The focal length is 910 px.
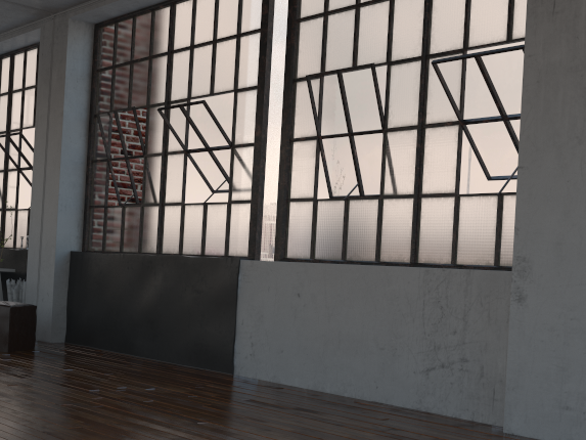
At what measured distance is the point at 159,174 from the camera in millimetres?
8065

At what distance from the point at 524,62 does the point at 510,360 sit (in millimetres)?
1628

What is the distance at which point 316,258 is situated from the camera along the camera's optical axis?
6.59 metres

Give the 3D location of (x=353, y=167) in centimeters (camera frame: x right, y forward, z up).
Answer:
(42, 652, 37)

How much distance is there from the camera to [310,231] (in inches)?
262

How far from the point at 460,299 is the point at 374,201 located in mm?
1048

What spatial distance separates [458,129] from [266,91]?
73.3 inches

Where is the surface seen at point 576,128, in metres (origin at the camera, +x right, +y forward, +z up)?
(1.46, 4.89, 0.47)

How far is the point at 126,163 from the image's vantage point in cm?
846

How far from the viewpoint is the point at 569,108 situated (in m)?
4.93

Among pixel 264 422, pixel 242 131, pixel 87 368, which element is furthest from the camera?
pixel 242 131

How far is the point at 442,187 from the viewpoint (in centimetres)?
586

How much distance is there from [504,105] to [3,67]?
6.85 m

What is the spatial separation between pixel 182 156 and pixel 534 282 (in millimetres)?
3742

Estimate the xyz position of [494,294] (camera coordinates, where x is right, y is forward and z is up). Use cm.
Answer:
(116, 535, -43)

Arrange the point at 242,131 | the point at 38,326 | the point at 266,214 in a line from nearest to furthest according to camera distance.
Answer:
the point at 242,131, the point at 38,326, the point at 266,214

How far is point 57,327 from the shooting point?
866cm

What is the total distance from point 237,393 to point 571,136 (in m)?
2.58

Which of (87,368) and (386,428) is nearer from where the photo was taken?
(386,428)

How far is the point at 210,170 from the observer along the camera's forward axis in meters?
7.79

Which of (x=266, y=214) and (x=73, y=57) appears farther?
(x=266, y=214)

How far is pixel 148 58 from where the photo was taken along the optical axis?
8290 mm

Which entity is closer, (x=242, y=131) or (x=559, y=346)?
(x=559, y=346)
